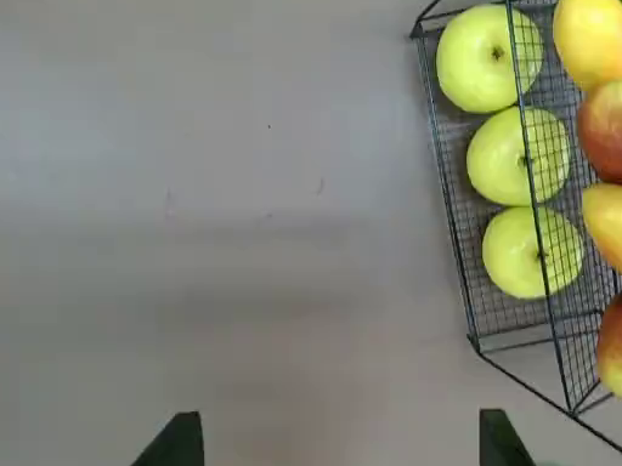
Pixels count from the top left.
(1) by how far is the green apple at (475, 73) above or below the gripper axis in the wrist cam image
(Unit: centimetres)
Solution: up: 19.6 centimeters
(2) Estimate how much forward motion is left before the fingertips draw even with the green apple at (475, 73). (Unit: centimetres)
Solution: 35.3 centimeters
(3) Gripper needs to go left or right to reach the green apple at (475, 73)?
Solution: right
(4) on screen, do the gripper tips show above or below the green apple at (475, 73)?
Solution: below
